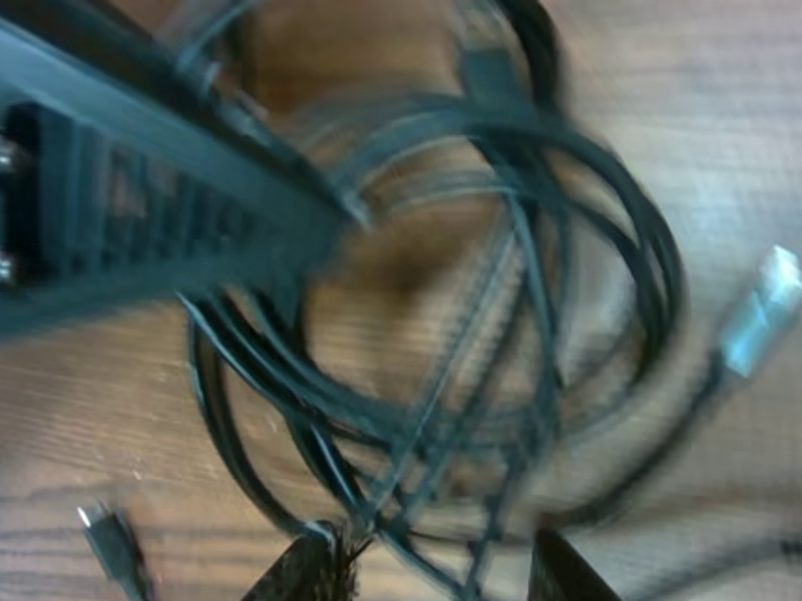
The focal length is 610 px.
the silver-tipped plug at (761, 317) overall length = 3.3 centimeters
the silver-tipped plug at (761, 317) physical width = 1.4 centimeters
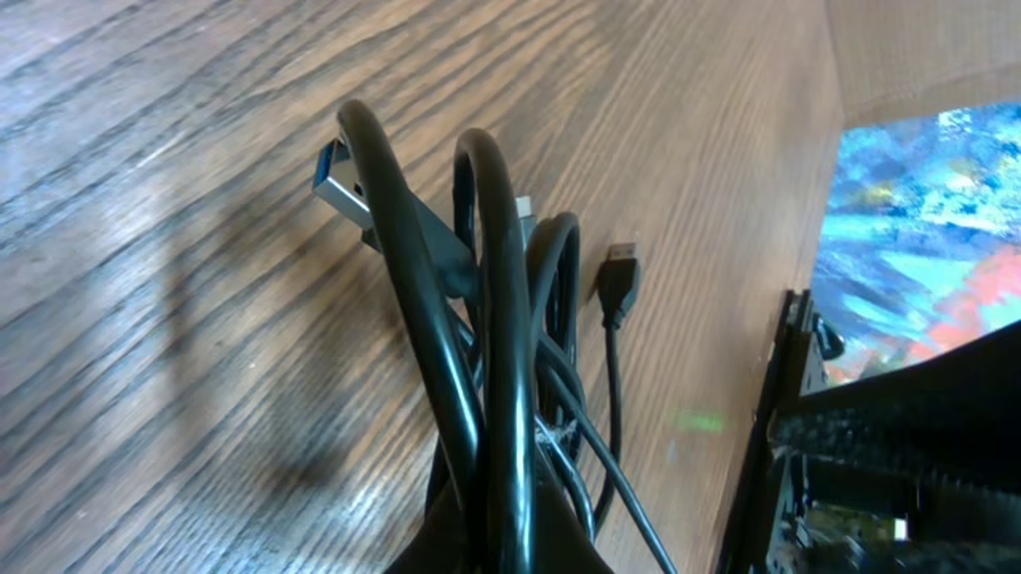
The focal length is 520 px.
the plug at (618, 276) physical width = 1.9 centimeters
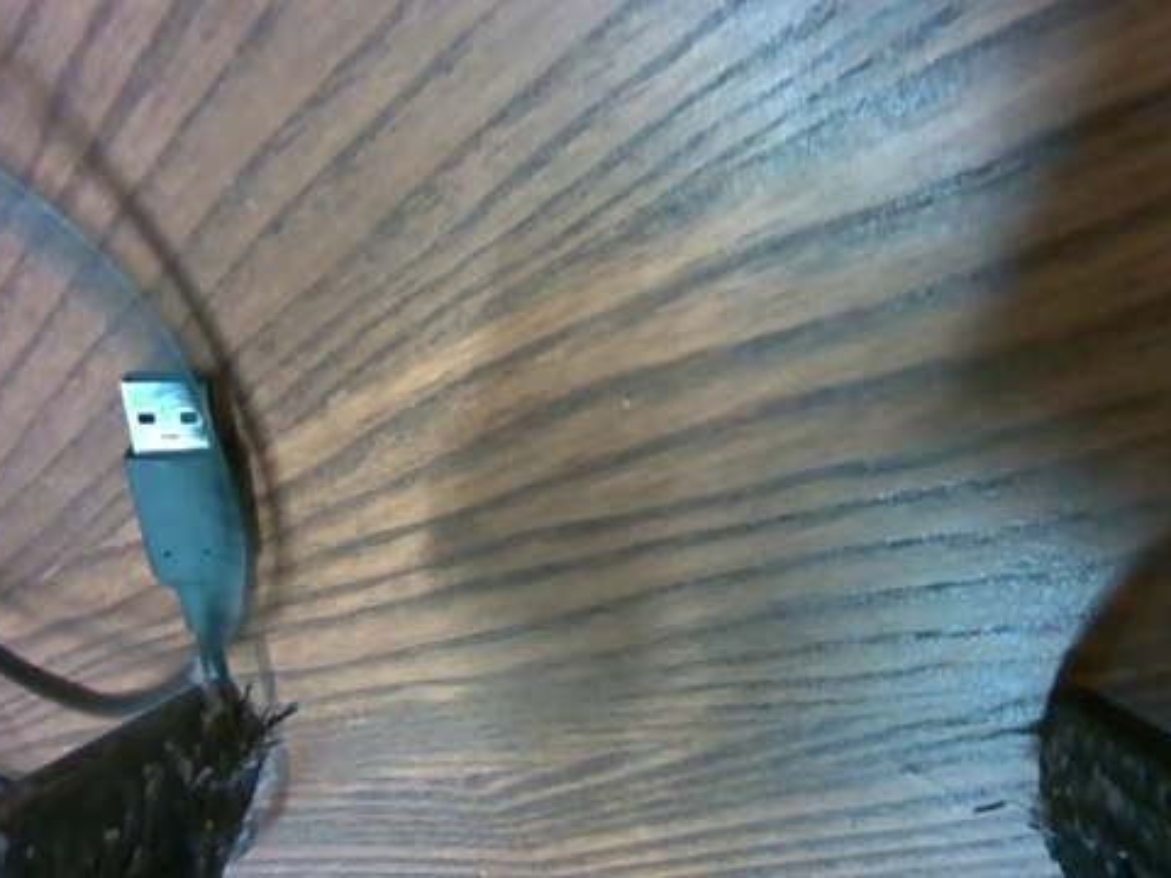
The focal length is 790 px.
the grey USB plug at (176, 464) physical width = 1.7 centimeters
